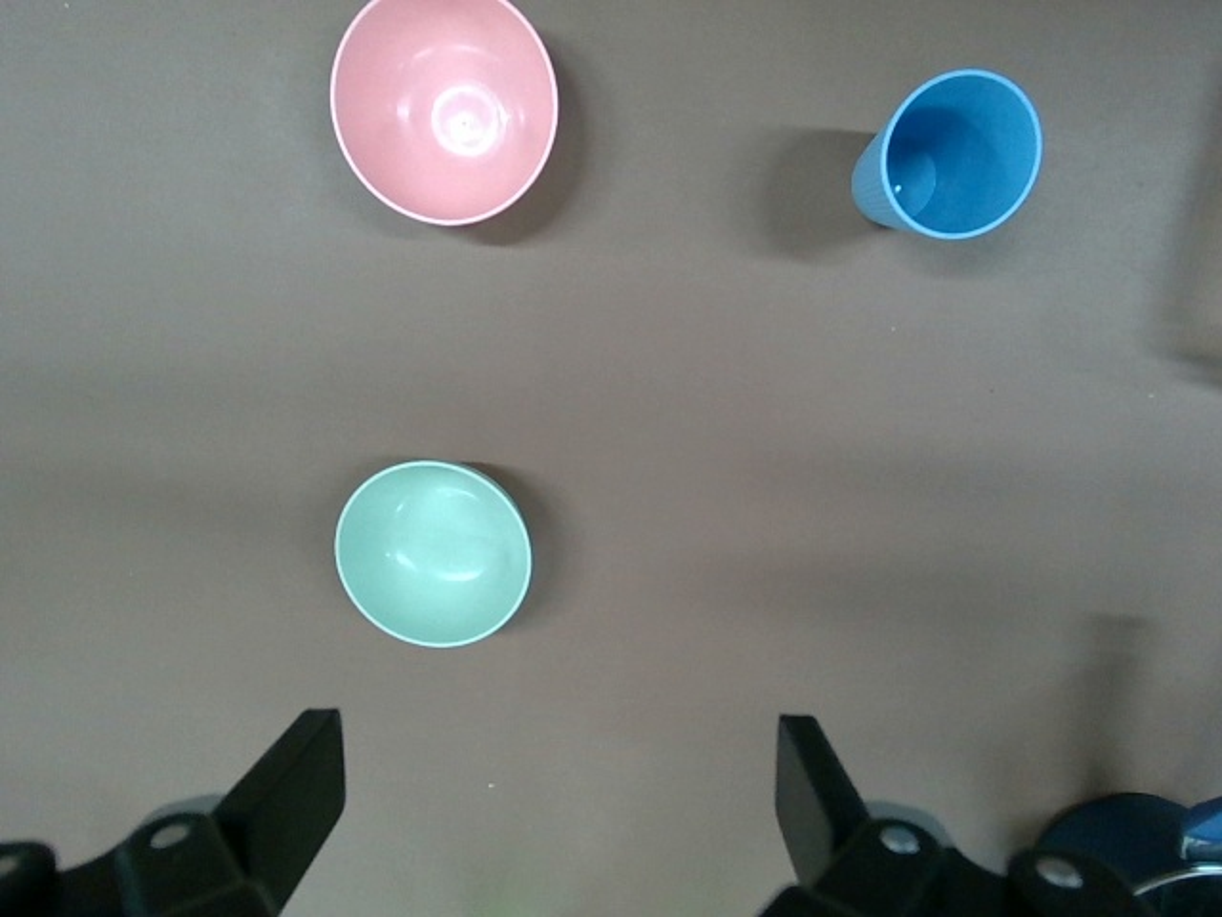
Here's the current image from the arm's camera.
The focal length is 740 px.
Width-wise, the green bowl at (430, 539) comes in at 13.4 cm.
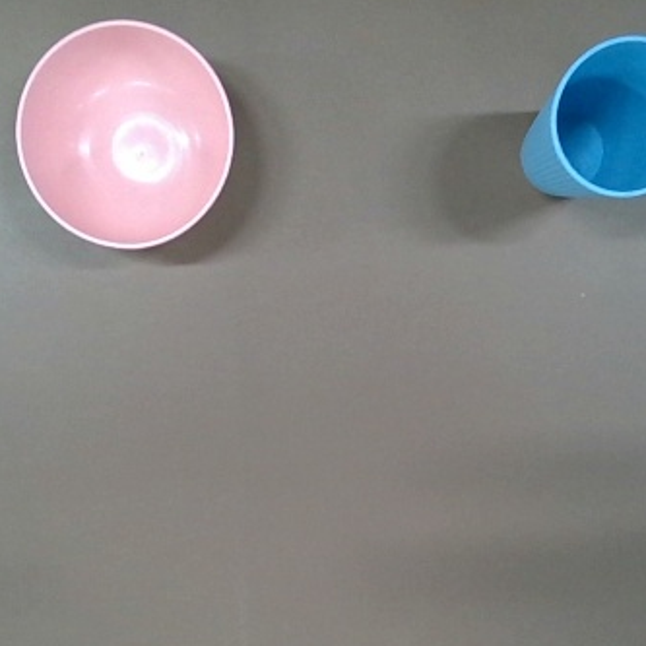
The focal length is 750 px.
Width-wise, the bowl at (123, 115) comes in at 13.6 cm.
